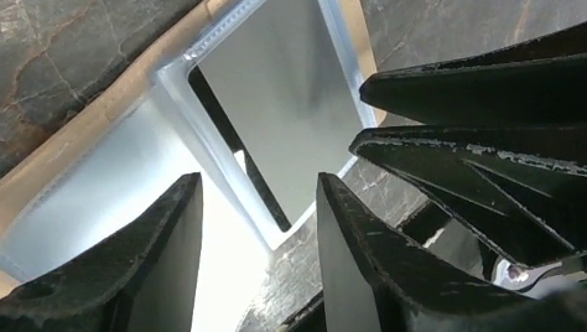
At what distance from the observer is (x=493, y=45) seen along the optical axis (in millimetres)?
313

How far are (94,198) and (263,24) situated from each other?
0.071 metres

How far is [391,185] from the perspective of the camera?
0.281m

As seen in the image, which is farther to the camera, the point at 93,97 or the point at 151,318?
the point at 93,97

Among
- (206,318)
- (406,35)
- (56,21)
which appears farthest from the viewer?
(406,35)

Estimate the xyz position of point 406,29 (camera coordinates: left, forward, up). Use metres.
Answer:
(-0.051, 0.241, 0.062)

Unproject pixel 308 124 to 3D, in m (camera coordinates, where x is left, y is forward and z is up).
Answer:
(-0.005, 0.197, 0.016)

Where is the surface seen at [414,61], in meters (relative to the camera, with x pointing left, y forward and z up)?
(-0.057, 0.255, 0.050)

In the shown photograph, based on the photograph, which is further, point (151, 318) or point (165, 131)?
point (165, 131)

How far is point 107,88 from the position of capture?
5.63 inches

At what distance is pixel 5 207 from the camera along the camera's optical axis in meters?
0.131

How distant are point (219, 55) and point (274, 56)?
0.89 inches

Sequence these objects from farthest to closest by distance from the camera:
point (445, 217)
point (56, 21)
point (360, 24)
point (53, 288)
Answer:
point (445, 217) > point (360, 24) > point (56, 21) > point (53, 288)

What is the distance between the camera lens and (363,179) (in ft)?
0.845

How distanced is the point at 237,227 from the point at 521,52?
0.113 m

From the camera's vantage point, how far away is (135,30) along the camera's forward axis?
0.143 m

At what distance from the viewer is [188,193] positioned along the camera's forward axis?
125mm

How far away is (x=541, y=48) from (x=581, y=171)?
0.046 m

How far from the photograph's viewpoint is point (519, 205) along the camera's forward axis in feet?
0.600

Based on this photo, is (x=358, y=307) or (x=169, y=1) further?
(x=169, y=1)

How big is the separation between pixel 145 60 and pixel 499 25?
23.5cm

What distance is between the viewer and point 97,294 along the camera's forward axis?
0.237ft
